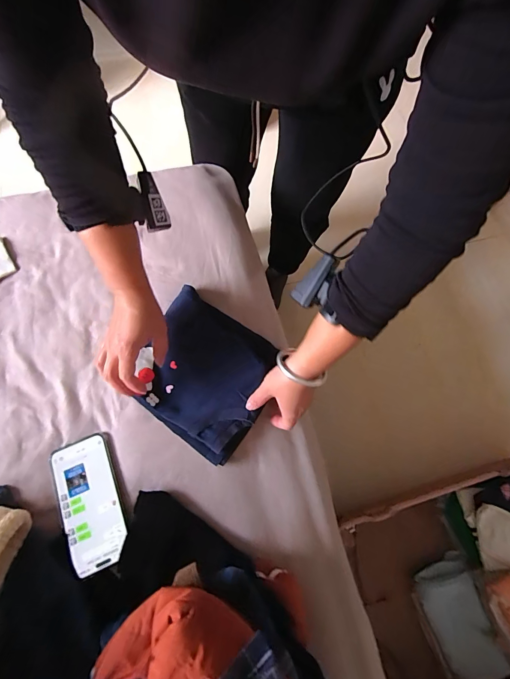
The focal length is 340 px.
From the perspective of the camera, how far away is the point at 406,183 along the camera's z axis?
29.0 cm

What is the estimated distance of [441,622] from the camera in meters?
0.898

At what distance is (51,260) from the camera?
563 millimetres

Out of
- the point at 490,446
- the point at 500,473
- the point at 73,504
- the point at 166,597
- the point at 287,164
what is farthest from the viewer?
the point at 490,446

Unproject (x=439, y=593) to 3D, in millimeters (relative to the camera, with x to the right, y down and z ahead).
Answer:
(474, 647, 914)

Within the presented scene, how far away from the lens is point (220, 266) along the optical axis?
1.863 feet

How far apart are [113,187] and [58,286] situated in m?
0.263

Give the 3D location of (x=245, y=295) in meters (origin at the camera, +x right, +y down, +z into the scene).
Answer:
(-0.016, -0.077, 0.563)

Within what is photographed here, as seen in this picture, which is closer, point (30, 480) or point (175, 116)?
point (30, 480)

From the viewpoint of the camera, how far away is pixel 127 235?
39.5 cm

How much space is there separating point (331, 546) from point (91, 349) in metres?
0.455

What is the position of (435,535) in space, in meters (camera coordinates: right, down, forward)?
(0.500, 0.536, 0.969)

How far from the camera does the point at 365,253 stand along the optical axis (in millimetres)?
347

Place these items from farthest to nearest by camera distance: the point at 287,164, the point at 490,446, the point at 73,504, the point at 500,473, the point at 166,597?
1. the point at 490,446
2. the point at 500,473
3. the point at 287,164
4. the point at 73,504
5. the point at 166,597

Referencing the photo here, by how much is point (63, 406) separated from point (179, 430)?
0.176m

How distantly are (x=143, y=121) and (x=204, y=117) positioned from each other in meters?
0.155

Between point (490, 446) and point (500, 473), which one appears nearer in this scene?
point (500, 473)

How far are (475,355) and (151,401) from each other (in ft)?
3.872

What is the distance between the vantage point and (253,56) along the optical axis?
0.220 metres

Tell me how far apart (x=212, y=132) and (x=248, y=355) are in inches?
16.87

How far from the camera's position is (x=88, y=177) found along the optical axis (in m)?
0.339

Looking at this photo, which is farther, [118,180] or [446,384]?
[446,384]

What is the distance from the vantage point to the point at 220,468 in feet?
1.619
